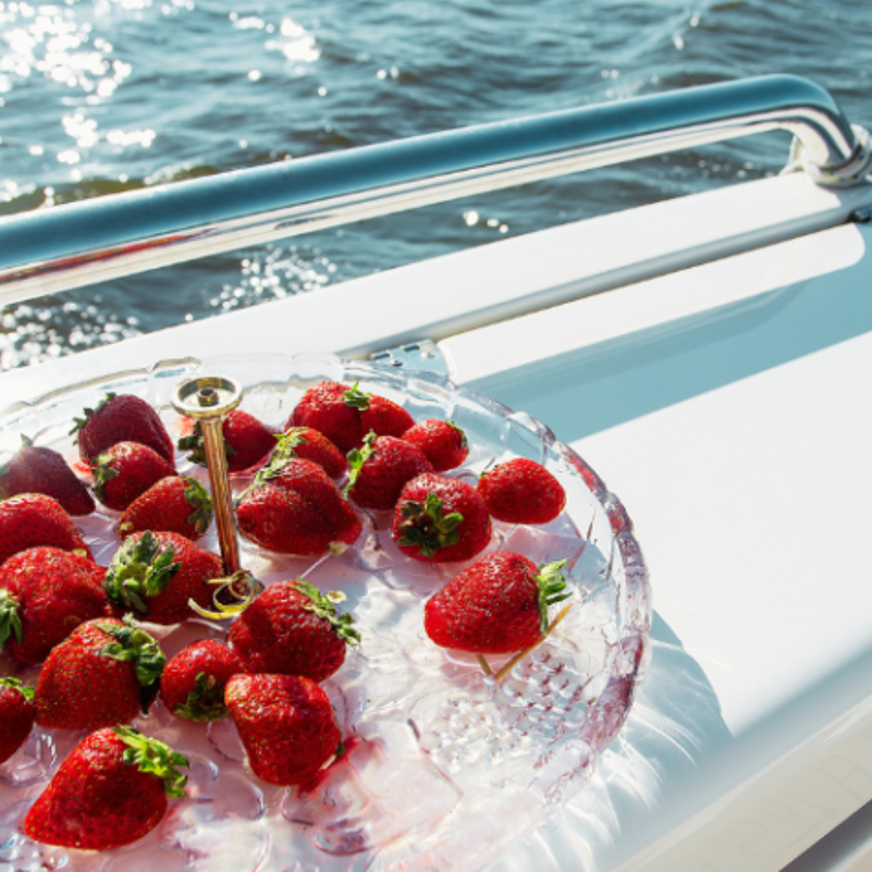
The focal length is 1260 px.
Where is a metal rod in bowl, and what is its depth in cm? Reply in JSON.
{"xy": [210, 427], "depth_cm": 36.4}
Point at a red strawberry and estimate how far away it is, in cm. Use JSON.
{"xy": [107, 791], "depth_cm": 30.6}
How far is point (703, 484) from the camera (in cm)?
47.7
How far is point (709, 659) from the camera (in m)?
0.395
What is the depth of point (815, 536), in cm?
44.7
